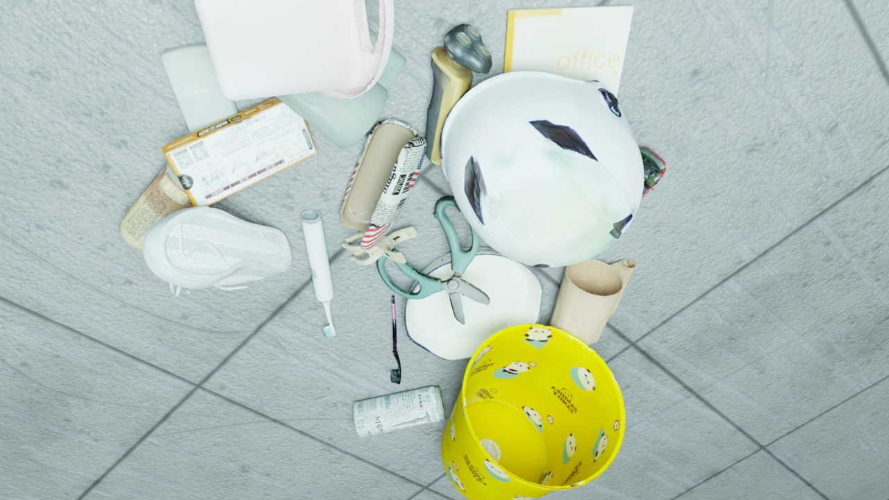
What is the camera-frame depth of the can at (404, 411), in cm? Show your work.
Opposite edges: (353, 421), (442, 402)
Actual size across the view ≈ 15.0 cm
Size in the image = √((442 - 353)² + (421 - 402)²) = 91 px
Focal length ≈ 640 px
Depth = focal length · actual size / size in the image = 640 · 15.0 / 91 = 105.5 cm
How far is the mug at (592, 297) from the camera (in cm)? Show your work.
Opposite edges: (625, 259), (588, 344)
Actual size across the view ≈ 13.8 cm
Size in the image = √((625 - 588)² + (344 - 259)²) = 93 px
Depth = focal length · actual size / size in the image = 640 · 13.8 / 93 = 95.0 cm
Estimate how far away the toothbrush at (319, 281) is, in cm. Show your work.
Opposite edges: (309, 209), (331, 337)
Actual size across the view ≈ 17.9 cm
Size in the image = √((331 - 309)² + (337 - 209)²) = 130 px
Depth = focal length · actual size / size in the image = 640 · 17.9 / 130 = 88.1 cm
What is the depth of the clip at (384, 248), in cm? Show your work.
Opposite edges: (341, 244), (417, 235)
Actual size across the view ≈ 10.1 cm
Size in the image = √((417 - 341)² + (244 - 235)²) = 77 px
Depth = focal length · actual size / size in the image = 640 · 10.1 / 77 = 83.9 cm
